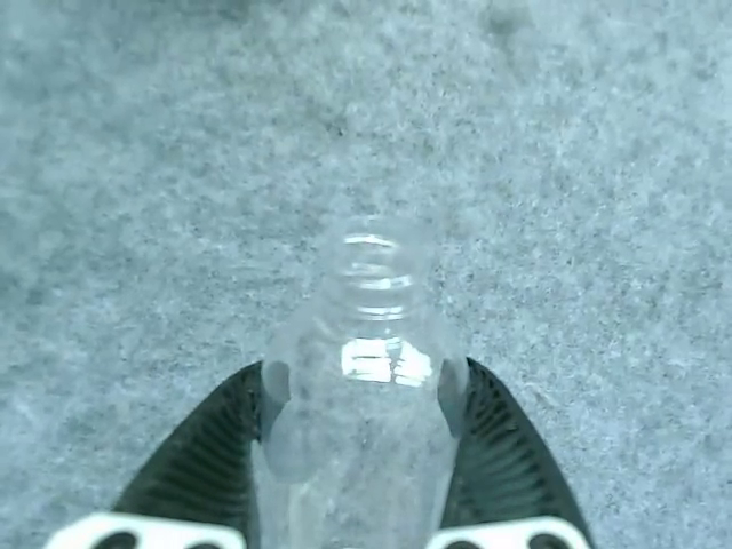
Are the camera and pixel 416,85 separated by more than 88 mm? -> yep
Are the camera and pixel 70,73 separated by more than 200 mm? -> nope
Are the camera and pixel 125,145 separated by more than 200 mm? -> nope
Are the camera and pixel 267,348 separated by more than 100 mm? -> yep
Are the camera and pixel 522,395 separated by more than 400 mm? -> nope
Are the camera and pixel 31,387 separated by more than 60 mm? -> yep
